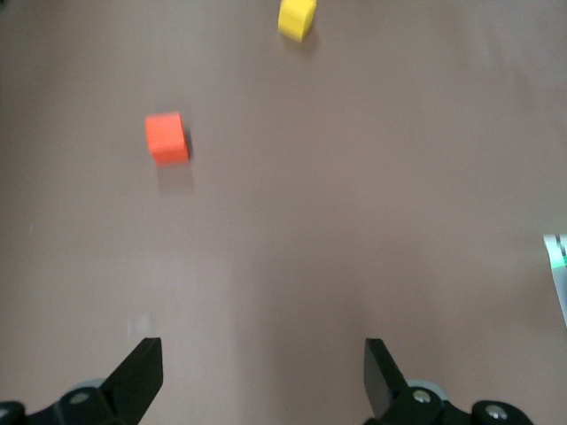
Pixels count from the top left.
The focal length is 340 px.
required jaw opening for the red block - 51 mm
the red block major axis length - 72 mm
